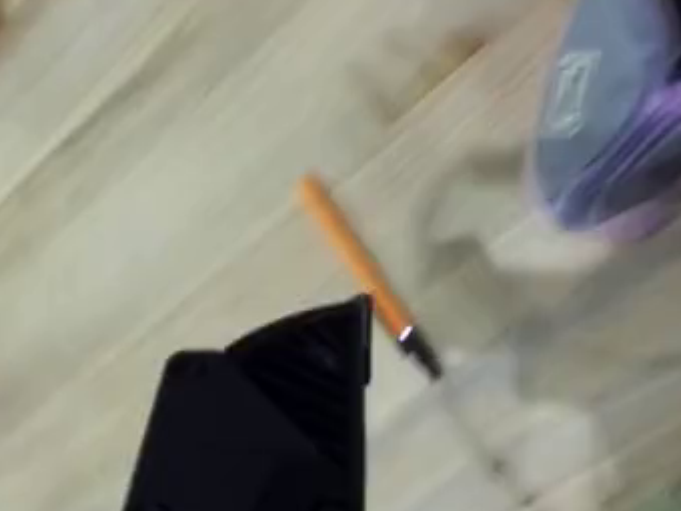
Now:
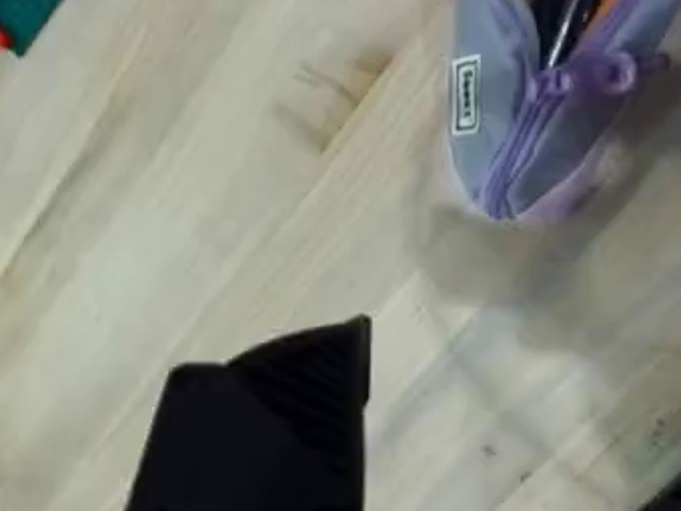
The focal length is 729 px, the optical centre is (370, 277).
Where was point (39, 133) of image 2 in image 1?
[96, 41]
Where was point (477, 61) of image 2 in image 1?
[594, 59]
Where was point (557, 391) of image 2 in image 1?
[581, 422]
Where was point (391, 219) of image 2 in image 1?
[448, 208]
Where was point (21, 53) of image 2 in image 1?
out of view
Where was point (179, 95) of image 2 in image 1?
[254, 33]
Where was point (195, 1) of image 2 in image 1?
out of view
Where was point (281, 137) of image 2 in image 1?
[352, 99]
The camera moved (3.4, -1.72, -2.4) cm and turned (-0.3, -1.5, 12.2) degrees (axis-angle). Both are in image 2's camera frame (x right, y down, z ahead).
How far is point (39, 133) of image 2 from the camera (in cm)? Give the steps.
Match in image 1: (96, 41)
Lens distortion: small
Corrected for the turn = (96, 41) rotated by (0.3, 1.5, -12.2) degrees = (74, 100)
Shift in x = 74 - 39 = 35 px
Pixels from centre = 74 - 370 = -296 px
Depth = (focal length × move right - pixels from centre × move ahead) / shift = (729 × 3.4 - (-296) × (-2.4)) / 35 = (2478.6 - 710.4) / 35 = 1768.2 / 35 = 50.5 cm
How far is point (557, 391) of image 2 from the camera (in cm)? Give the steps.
Match in image 1: (581, 422)
Lens distortion: small
Corrected for the turn = (581, 422) rotated by (0.3, 1.5, -12.2) degrees = (627, 369)
Shift in x = 627 - 557 = 70 px
Pixels from centre = 627 - 370 = 257 px
Depth = (focal length × move right - pixels from centre × move ahead) / shift = (729 × 3.4 - 257 × (-2.4)) / 70 = (2478.6 - (-616.8)) / 70 = 3095.4 / 70 = 44.2 cm
